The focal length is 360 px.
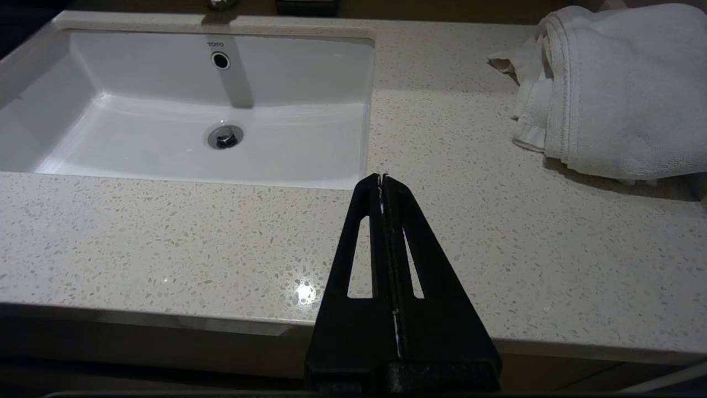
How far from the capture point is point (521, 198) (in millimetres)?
294

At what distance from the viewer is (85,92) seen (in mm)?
573

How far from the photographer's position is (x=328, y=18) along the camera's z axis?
0.522 m

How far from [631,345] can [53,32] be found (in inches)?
30.14

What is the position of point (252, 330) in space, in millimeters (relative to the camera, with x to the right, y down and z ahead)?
(-70, 89, 241)

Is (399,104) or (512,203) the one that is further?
(399,104)

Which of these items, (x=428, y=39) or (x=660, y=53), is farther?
(x=428, y=39)

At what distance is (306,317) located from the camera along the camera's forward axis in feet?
0.735

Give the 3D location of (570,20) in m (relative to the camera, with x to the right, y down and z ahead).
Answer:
(0.196, -0.164, 0.320)

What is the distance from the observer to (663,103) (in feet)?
0.907

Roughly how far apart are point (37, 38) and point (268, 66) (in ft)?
1.055

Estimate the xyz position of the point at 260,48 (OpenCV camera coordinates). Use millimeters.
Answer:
(-141, -226, 526)

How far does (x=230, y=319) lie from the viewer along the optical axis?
0.229 m

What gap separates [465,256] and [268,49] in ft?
1.413

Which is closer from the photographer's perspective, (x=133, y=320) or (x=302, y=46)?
(x=133, y=320)

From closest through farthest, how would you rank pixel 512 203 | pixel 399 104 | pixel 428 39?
1. pixel 512 203
2. pixel 399 104
3. pixel 428 39

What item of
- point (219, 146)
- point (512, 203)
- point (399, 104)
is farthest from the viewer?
point (219, 146)

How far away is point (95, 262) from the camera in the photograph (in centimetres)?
25.7

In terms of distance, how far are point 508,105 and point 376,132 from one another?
0.146 m

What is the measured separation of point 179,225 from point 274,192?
0.258 feet

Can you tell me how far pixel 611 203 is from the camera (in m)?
0.288

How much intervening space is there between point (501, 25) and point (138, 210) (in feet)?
1.623

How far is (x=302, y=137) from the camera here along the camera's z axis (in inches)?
21.65
